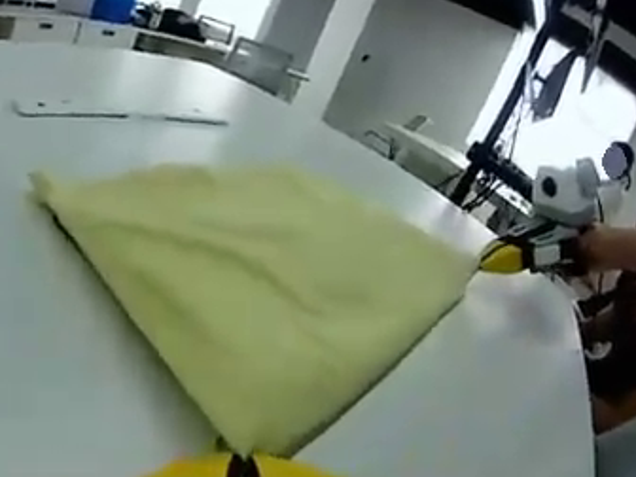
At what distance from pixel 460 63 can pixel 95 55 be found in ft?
15.12

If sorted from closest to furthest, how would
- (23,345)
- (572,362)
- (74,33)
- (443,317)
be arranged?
(23,345) < (443,317) < (572,362) < (74,33)

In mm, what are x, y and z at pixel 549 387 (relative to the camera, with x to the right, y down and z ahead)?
(222, 124, 307)

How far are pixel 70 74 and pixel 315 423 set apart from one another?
0.59 meters

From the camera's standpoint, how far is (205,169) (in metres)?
0.32

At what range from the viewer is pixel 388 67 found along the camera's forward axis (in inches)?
184.61

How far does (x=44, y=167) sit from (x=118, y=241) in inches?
4.63

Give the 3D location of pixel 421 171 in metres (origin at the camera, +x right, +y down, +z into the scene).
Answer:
(0.664, -0.432, 2.473)

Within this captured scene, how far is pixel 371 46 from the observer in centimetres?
472.8

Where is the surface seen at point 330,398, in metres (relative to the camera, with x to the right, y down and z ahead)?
(0.007, 0.069, 0.166)

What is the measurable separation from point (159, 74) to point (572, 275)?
0.77m

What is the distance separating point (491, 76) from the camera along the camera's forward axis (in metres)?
4.20

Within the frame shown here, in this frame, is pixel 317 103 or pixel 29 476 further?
pixel 317 103

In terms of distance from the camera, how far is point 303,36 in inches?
154.87

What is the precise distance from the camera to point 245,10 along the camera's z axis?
4813mm

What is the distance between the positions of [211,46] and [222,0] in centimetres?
310.5

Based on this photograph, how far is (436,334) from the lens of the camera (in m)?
0.28

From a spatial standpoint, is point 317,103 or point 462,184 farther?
point 317,103

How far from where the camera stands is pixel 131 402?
0.12m

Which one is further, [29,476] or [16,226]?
[16,226]

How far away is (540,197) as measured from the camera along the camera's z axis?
425mm

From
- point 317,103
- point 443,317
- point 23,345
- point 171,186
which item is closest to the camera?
point 23,345

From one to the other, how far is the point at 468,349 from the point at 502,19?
202.10 inches
